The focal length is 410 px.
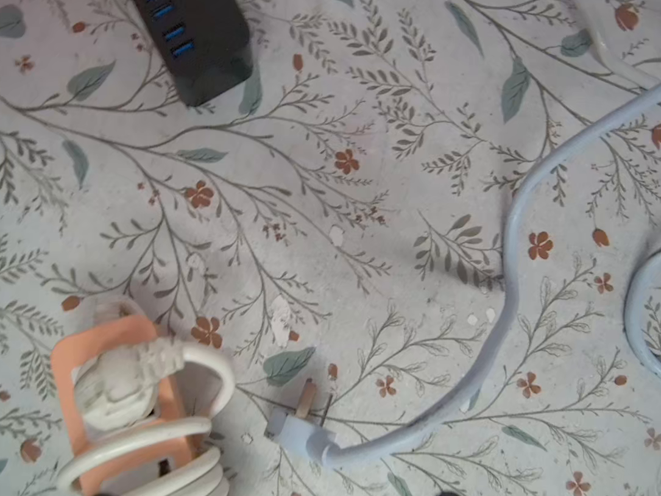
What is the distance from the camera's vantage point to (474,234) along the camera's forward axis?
0.26 metres

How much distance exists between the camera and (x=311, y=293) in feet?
0.78

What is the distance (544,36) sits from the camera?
0.909ft

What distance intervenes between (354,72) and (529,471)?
0.24 m

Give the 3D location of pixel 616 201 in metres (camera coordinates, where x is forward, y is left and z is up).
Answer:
(0.270, -0.169, 0.025)

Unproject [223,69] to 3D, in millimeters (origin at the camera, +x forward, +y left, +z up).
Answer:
(225, 59, 90)

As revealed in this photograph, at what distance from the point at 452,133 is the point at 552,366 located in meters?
0.14

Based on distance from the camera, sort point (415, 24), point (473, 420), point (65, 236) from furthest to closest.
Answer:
point (415, 24), point (473, 420), point (65, 236)

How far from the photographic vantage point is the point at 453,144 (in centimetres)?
26.0

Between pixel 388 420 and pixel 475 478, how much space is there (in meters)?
0.06

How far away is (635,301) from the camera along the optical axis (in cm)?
26.2

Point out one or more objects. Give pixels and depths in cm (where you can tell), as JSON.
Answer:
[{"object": "black power strip", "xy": [183, 2], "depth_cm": 21.5}, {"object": "white cord", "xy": [169, 489]}]

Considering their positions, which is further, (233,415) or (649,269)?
(649,269)

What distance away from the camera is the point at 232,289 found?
23.0cm

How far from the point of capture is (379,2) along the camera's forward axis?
0.870 feet

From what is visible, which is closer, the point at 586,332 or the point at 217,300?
the point at 217,300

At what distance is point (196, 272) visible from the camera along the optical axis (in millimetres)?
228

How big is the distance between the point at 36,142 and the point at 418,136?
224mm
